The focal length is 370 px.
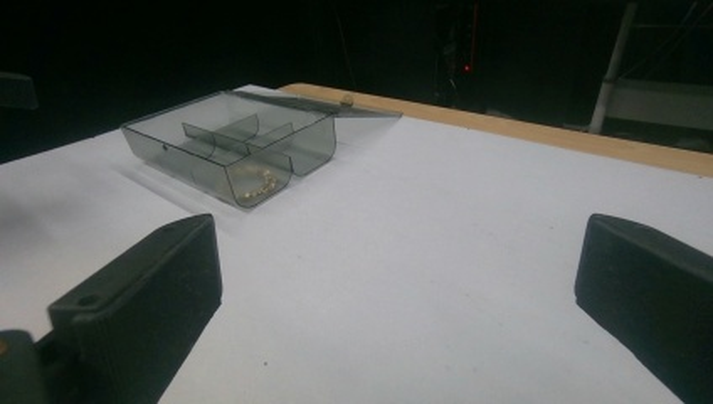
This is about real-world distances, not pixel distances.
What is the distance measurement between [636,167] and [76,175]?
545 millimetres

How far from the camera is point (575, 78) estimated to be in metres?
1.545

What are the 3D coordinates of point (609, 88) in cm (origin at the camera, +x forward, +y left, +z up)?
(140.7, -98.4, 44.0)

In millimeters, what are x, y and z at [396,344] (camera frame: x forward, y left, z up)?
(186, -20, -73)

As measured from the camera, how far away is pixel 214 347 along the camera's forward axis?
0.629ft

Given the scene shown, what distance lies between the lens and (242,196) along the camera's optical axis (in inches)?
11.48

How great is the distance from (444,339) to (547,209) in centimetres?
14.7

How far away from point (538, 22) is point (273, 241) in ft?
5.724

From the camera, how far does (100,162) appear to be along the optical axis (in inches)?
16.03

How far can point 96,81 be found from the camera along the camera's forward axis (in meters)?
0.540

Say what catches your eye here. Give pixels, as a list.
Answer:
- chain [253,186]
- box [219,133]

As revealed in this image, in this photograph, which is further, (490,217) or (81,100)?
(81,100)

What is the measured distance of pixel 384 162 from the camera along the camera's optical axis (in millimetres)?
358

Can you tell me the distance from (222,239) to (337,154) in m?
0.157

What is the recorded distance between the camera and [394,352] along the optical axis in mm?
182

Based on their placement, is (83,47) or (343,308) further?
(83,47)

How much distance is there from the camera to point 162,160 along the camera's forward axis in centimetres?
35.0

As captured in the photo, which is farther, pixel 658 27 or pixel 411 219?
pixel 658 27
